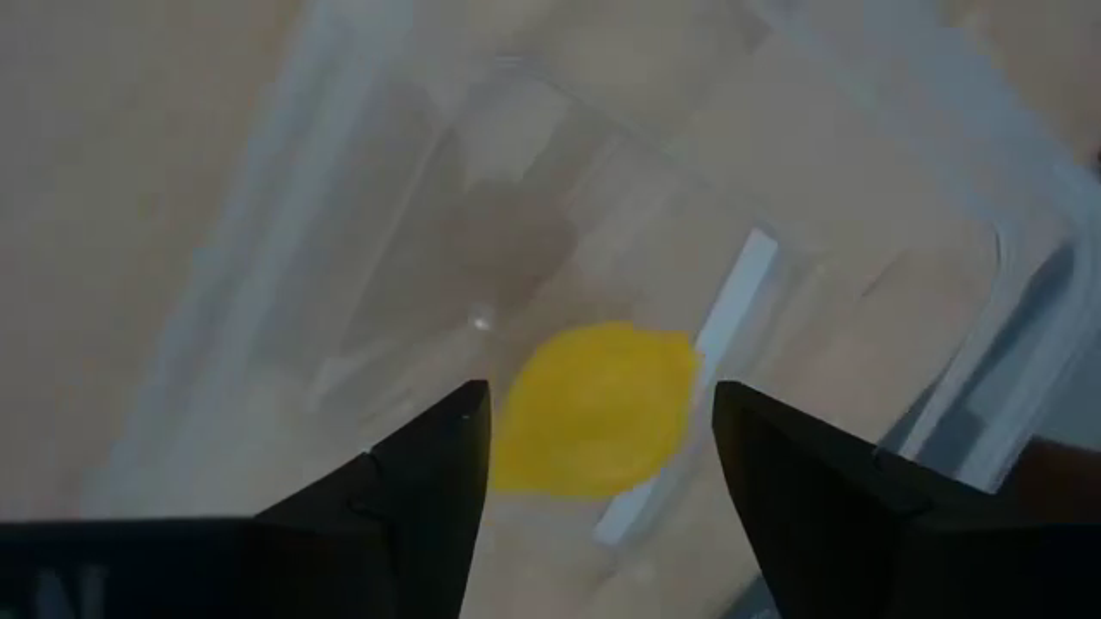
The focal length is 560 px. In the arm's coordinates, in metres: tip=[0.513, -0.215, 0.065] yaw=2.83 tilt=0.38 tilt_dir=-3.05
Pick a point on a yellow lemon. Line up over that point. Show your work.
Yellow lemon: pixel (597, 403)
Where the gripper would land: (519, 340)
Offset right in the image ≈ 0.014 m
Offset up in the image ≈ -0.011 m
Image right, in the arm's axes = (cos(yaw), sin(yaw)) = (cos(2.83), sin(2.83)) = (-0.952, 0.307)
Image up, in the arm's axes = (-sin(yaw), cos(yaw)) = (-0.307, -0.952)
Move = offset right × image right + offset up × image up = 0.014 × (-0.952, 0.307) + (-0.011) × (-0.307, -0.952) = (-0.010, 0.015) m
Target = tip + move = (0.513, -0.215) + (-0.010, 0.015) = (0.503, -0.200) m
Distance to move = √((-0.010)² + 0.015²) = 0.018 m
Already lined up (within 0.02 m)? 0.018 < 0.02, so yes
